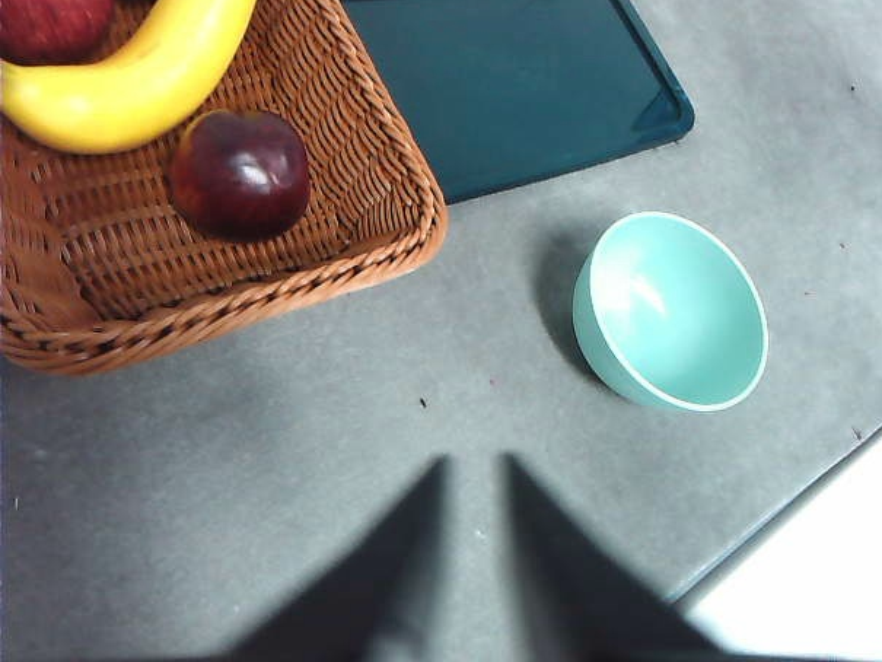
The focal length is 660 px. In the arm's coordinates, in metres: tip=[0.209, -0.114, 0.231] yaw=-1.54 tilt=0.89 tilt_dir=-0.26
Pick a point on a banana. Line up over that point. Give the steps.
Banana: at (114, 104)
Spot straight below the gripper: (324, 586)
Offset right in the picture: about -0.120 m
Offset up in the picture: about 0.187 m
Picture right, in the arm's axes = (cos(yaw), sin(yaw)) = (cos(-1.54), sin(-1.54)) = (0.031, -1.000)
Picture up, in the arm's axes = (-sin(yaw), cos(yaw)) = (1.000, 0.031)
Move = offset right * picture right + offset up * picture up = -0.120 * (0.031, -1.000) + 0.187 * (1.000, 0.031) = (0.183, 0.126) m
Goal = tip + move = (0.209, -0.114) + (0.183, 0.126) = (0.392, 0.012) m
Distance to move = sqrt(0.183^2 + 0.126^2) = 0.222 m
Lined up before the move (within 0.02 m)? 0.222 >= 0.02, so no
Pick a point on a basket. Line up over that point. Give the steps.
Basket: at (111, 286)
Spot straight below the gripper: (324, 586)
Offset right in the picture: about -0.112 m
Offset up in the picture: about 0.122 m
Picture right, in the arm's axes = (cos(yaw), sin(yaw)) = (cos(-1.54), sin(-1.54)) = (0.031, -1.000)
Picture up, in the arm's axes = (-sin(yaw), cos(yaw)) = (1.000, 0.031)
Move = offset right * picture right + offset up * picture up = -0.112 * (0.031, -1.000) + 0.122 * (1.000, 0.031) = (0.119, 0.116) m
Goal = tip + move = (0.209, -0.114) + (0.119, 0.116) = (0.328, 0.002) m
Distance to move = sqrt(0.119^2 + 0.116^2) = 0.166 m
Lined up before the move (within 0.02 m)? 0.166 >= 0.02, so no
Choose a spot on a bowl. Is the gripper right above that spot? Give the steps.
Bowl: at (668, 312)
Spot straight below the gripper: (324, 586)
Offset right in the picture: about 0.207 m
Offset up in the picture: about 0.175 m
Picture right, in the arm's axes = (cos(yaw), sin(yaw)) = (cos(-1.54), sin(-1.54)) = (0.031, -1.000)
Picture up, in the arm's axes = (-sin(yaw), cos(yaw)) = (1.000, 0.031)
Move = offset right * picture right + offset up * picture up = 0.207 * (0.031, -1.000) + 0.175 * (1.000, 0.031) = (0.181, -0.202) m
Goal = tip + move = (0.209, -0.114) + (0.181, -0.202) = (0.390, -0.316) m
Distance to move = sqrt(0.181^2 + (-0.202)^2) = 0.271 m
Lined up (within 0.02 m)? 0.271 >= 0.02, so no
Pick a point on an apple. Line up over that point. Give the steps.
Apple: at (238, 174)
Spot straight below the gripper: (324, 586)
Offset right in the picture: about -0.063 m
Offset up in the picture: about 0.153 m
Picture right, in the arm's axes = (cos(yaw), sin(yaw)) = (cos(-1.54), sin(-1.54)) = (0.031, -1.000)
Picture up, in the arm's axes = (-sin(yaw), cos(yaw)) = (1.000, 0.031)
Move = offset right * picture right + offset up * picture up = -0.063 * (0.031, -1.000) + 0.153 * (1.000, 0.031) = (0.151, 0.068) m
Goal = tip + move = (0.209, -0.114) + (0.151, 0.068) = (0.360, -0.046) m
Distance to move = sqrt(0.151^2 + 0.068^2) = 0.166 m
Lined up before the move (within 0.02 m)? 0.166 >= 0.02, so no
